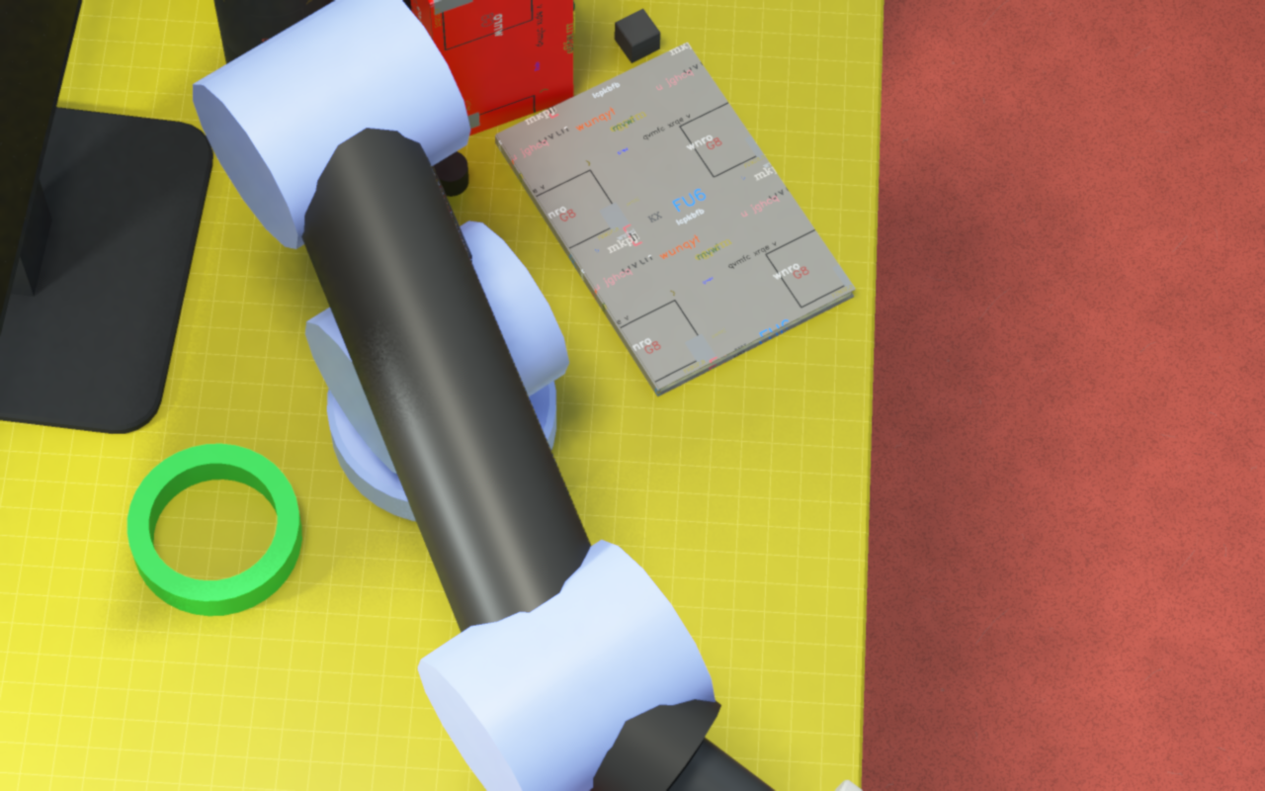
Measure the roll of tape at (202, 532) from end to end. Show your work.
Actual size: about 10.1 cm
Opposite edges: (129, 547), (299, 513)
Apparent size = sqrt((299 - 129)^2 + (547 - 513)^2) = 173 px
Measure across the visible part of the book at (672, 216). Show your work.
Actual size: about 14.5 cm
Opposite edges: (580, 276), (765, 157)
Apparent size = sqrt((765 - 580)^2 + (276 - 157)^2) = 220 px
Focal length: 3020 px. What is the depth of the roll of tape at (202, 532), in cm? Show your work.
Distance = focal length * actual size / apparent size = 3020 * 10.1 / 173 = 176.3 cm
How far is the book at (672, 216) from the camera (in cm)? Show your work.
Distance = focal length * actual size / apparent size = 3020 * 14.5 / 220 = 199.0 cm
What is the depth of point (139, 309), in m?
1.869
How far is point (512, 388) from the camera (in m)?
1.591
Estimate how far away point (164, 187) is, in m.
1.908
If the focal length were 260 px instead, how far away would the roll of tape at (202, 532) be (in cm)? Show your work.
Distance = focal length * actual size / apparent size = 260 * 10.1 / 173 = 15.2 cm
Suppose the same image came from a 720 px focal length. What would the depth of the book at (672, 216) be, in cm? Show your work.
Distance = focal length * actual size / apparent size = 720 * 14.5 / 220 = 47.5 cm
